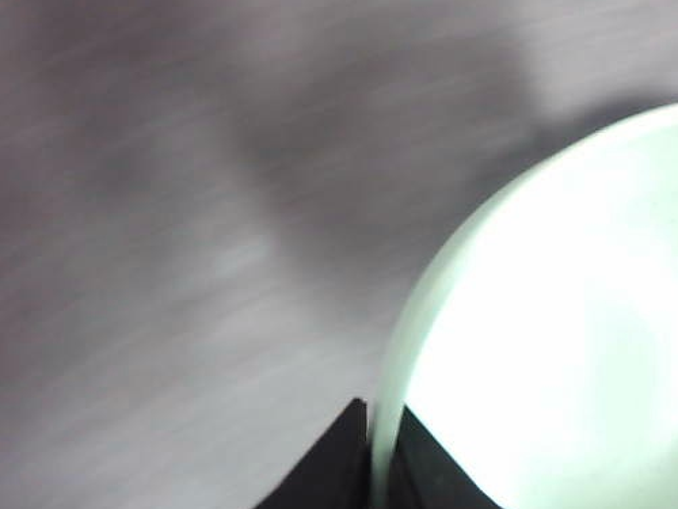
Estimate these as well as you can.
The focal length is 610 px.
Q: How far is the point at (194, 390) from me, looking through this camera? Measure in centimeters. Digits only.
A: 24.4
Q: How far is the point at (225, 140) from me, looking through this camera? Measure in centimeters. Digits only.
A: 25.0
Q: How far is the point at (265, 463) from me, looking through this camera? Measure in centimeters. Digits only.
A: 24.8
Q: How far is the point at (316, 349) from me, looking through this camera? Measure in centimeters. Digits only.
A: 25.5
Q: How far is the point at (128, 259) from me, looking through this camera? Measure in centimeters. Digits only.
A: 24.1
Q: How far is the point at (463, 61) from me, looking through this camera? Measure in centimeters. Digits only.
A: 27.5
